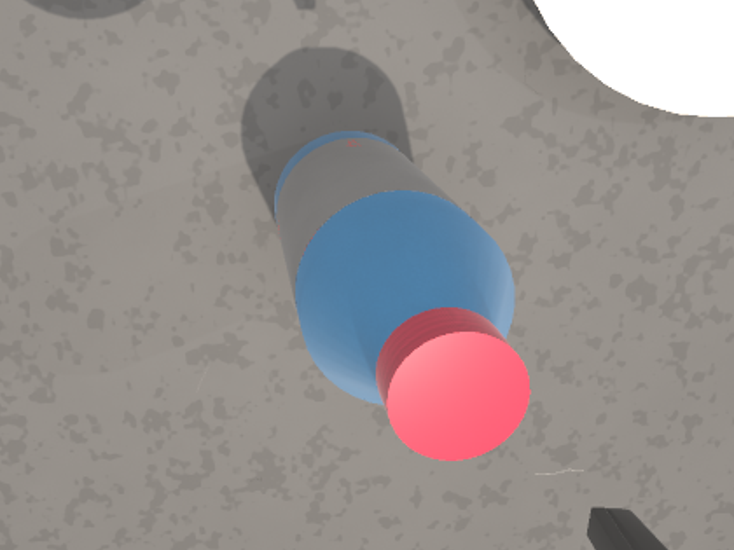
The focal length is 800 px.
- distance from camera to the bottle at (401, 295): 0.184 m
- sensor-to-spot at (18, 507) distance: 0.335 m
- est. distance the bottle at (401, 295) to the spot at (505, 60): 0.154 m
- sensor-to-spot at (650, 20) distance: 0.301 m
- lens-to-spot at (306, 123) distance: 0.300 m
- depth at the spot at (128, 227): 0.301 m
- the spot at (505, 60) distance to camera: 0.305 m
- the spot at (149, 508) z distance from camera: 0.346 m
